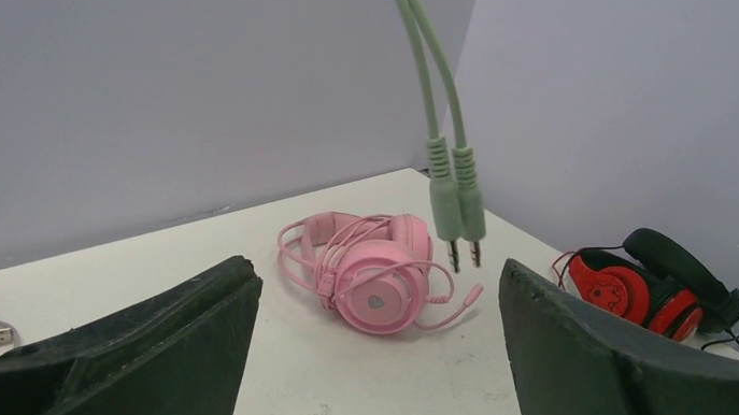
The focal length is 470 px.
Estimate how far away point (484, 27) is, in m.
0.854
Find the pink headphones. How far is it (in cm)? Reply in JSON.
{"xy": [371, 267], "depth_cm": 48.6}
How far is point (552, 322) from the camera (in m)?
0.097
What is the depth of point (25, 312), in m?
0.451
